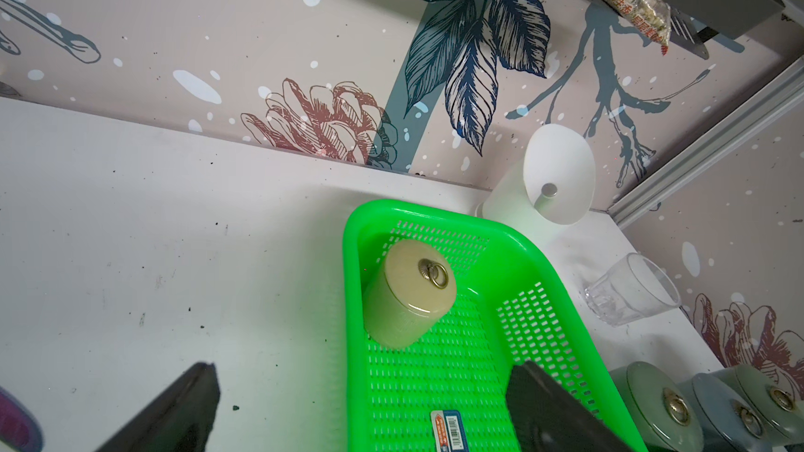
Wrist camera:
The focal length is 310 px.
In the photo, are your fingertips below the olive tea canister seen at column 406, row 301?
Yes.

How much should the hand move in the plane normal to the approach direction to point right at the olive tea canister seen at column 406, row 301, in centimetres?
You'd move 4 centimetres right and 11 centimetres down.

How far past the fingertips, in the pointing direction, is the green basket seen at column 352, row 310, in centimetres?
12 centimetres in the pointing direction.

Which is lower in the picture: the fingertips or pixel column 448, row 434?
Pixel column 448, row 434 is lower in the picture.

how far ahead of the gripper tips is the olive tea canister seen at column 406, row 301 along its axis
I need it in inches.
The olive tea canister seen at column 406, row 301: 6 inches.

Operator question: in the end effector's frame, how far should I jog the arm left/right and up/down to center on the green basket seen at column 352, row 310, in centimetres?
You'd move 1 centimetre left and 10 centimetres down.

